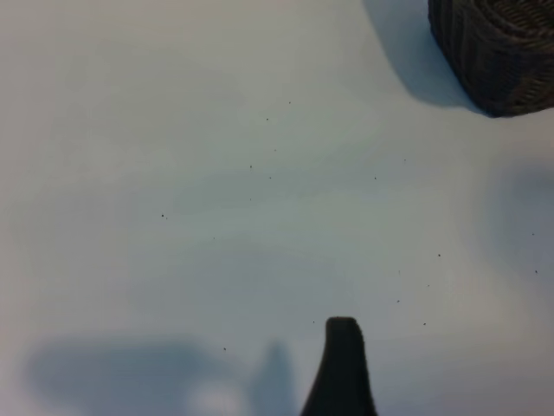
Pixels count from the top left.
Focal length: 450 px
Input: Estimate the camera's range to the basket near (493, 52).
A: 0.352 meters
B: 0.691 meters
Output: A: 0.352 meters
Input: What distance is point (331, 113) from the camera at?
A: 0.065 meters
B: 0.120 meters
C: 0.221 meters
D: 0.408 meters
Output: D: 0.408 meters
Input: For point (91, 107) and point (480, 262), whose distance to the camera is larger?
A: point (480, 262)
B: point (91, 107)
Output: B: point (91, 107)
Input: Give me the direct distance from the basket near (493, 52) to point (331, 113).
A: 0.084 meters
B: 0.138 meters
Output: B: 0.138 meters
